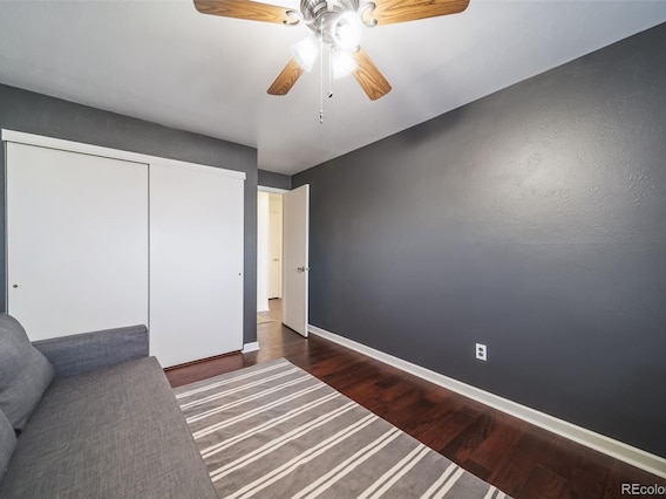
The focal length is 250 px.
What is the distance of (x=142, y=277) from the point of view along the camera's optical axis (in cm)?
226

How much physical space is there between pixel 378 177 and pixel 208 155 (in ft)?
6.01

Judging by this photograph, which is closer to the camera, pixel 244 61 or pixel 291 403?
pixel 244 61

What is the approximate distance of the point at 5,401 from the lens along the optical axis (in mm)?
963

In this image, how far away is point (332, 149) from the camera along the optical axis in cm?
302

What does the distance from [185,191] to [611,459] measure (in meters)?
3.66

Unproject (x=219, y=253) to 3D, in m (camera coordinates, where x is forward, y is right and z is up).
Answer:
(2.70, -1.24, -0.05)

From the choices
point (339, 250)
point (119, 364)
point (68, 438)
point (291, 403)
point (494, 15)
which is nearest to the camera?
point (68, 438)

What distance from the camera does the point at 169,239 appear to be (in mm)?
2391

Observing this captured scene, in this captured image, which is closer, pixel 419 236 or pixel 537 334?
pixel 537 334

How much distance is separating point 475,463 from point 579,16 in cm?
243

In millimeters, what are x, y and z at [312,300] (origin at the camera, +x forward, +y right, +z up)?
(3698, -319, -747)

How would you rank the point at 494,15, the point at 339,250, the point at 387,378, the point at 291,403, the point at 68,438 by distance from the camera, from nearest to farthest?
the point at 68,438
the point at 494,15
the point at 291,403
the point at 387,378
the point at 339,250

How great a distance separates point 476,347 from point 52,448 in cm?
248

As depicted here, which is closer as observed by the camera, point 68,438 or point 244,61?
point 68,438

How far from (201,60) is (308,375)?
100 inches

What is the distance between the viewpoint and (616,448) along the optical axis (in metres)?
1.53

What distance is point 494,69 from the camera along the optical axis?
5.62 ft

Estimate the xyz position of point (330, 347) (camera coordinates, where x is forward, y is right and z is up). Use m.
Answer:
(3.08, -0.05, -1.19)

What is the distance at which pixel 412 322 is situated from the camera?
8.15ft

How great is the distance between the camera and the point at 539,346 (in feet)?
5.86

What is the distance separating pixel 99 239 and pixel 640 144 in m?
3.73

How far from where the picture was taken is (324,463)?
1.39 meters
